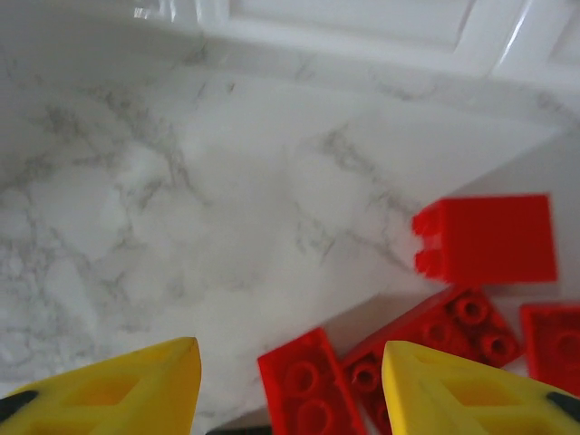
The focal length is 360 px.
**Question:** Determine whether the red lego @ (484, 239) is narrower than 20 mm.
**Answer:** Nope

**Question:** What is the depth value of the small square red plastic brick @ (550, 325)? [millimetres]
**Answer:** 129 mm

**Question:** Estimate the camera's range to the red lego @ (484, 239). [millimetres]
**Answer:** 127 mm

